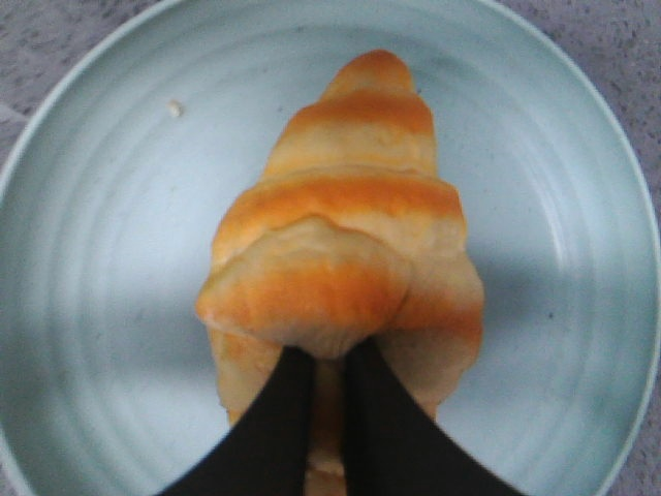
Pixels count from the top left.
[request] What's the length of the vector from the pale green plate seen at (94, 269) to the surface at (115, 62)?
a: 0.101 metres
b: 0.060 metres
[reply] b
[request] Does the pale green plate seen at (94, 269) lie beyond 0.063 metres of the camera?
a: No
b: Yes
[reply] b
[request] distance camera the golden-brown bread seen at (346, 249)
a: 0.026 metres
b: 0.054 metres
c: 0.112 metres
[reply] c
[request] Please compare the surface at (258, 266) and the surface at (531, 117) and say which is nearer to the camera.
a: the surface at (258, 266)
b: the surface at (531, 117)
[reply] a
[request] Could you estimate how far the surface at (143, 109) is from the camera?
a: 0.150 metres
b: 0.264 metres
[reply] a
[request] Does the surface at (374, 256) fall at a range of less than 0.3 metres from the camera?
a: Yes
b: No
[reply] a
